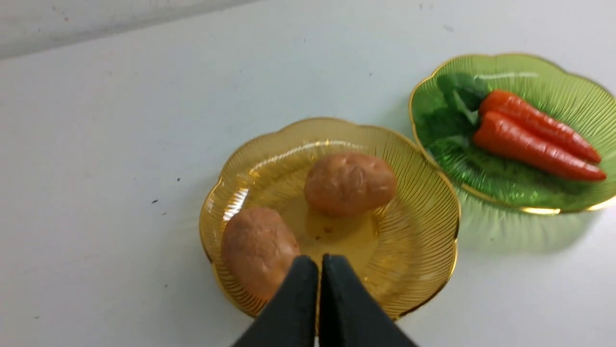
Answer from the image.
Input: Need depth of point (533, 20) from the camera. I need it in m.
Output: It's about 0.631 meters away.
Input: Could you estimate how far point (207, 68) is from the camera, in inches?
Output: That's 23.0 inches.
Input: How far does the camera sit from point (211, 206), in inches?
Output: Around 16.3 inches.
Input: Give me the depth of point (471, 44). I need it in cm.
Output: 60.5 centimeters or so.
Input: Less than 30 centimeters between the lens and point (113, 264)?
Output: No
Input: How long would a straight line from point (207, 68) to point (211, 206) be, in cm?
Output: They're about 24.9 centimeters apart.
